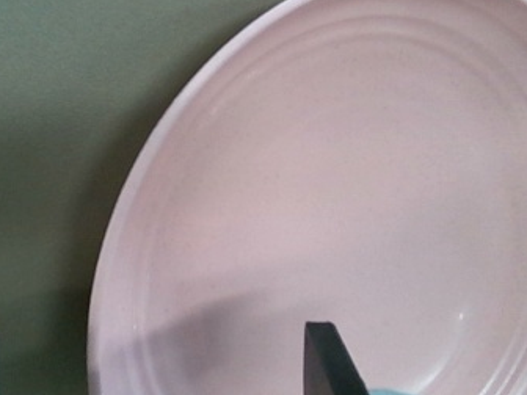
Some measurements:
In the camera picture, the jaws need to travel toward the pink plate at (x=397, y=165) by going up.
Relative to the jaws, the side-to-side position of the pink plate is 3 inches right.
